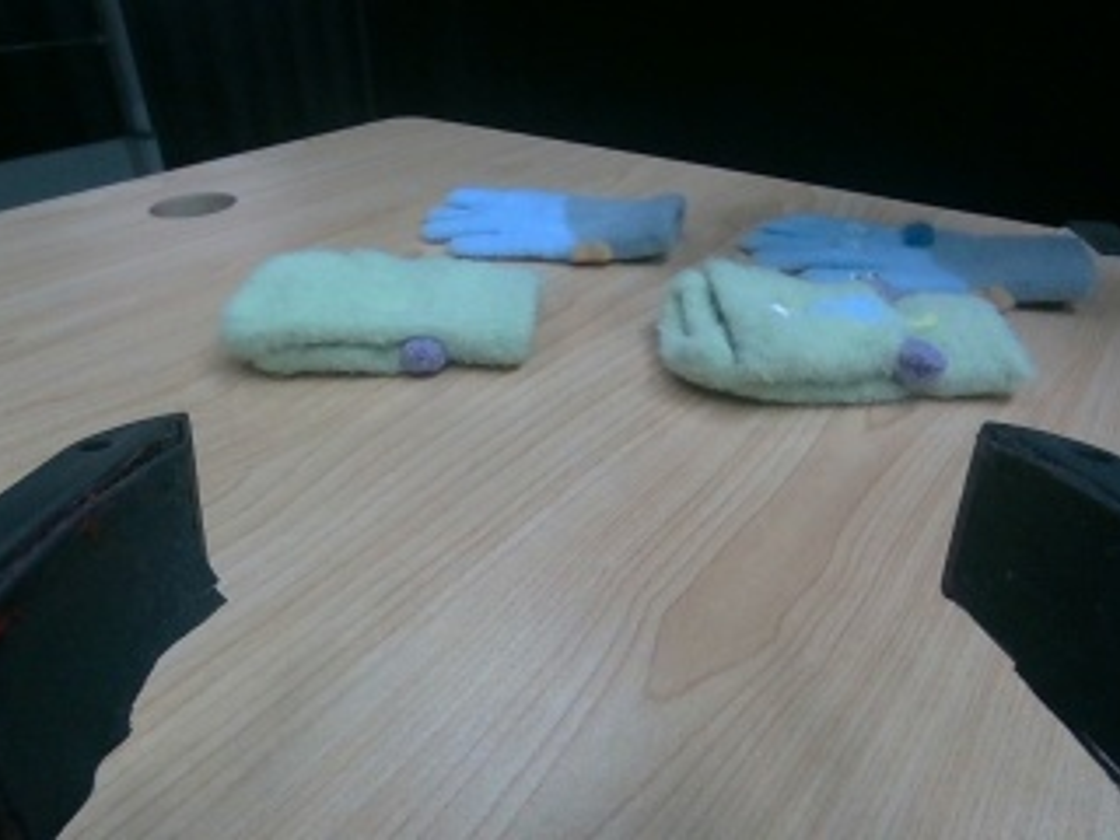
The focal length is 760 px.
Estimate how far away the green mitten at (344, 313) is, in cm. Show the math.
True size ≈ 10.8 cm
Edges: (225, 313), (533, 313)
Size in pixels = 533 - 225 = 308 px
Distance = focal length · true size / size in pixels = 760 · 10.8 / 308 = 26.6 cm
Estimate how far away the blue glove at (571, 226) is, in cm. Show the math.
True size ≈ 12.9 cm
Edges: (425, 222), (680, 229)
Size in pixels = √((680 - 425)² + (229 - 222)²) = 255 px
Distance = focal length · true size / size in pixels = 760 · 12.9 / 255 = 38.4 cm
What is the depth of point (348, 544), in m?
0.196
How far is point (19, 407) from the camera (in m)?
0.256
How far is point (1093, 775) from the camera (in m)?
0.139
